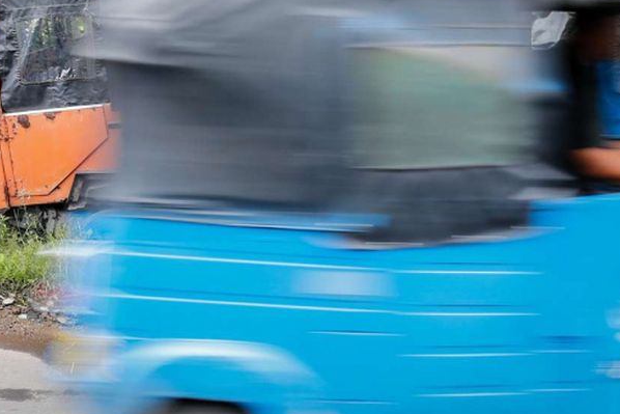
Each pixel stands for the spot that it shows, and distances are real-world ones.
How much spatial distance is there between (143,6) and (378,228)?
3.88 feet

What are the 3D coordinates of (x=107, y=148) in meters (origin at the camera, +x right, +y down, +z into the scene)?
(-1.53, -0.44, 6.34)

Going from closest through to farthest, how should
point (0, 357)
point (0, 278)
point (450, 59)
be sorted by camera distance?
point (450, 59)
point (0, 357)
point (0, 278)

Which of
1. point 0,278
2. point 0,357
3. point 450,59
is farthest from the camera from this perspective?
point 0,278

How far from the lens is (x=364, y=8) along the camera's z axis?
9.25 ft

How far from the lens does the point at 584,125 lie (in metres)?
3.38

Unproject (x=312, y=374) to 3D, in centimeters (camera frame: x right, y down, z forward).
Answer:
(1, 58, 298)

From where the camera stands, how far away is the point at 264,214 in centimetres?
293

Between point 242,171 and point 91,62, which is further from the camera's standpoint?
point 91,62

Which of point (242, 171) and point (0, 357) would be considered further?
point (0, 357)

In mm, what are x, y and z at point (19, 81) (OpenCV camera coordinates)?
(-2173, -940, 6228)

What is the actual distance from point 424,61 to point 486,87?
9.2 inches

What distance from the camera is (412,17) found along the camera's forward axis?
9.31ft

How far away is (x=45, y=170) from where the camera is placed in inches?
249

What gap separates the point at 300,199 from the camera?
115 inches

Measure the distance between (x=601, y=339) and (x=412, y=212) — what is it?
0.84 meters

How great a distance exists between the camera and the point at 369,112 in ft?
9.27

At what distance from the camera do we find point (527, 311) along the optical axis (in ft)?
9.70

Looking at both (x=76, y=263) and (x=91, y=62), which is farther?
(x=91, y=62)

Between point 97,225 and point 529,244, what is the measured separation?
1555 mm

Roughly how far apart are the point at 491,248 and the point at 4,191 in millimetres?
4522

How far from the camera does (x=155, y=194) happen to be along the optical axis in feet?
9.80

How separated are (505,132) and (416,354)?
32.7 inches
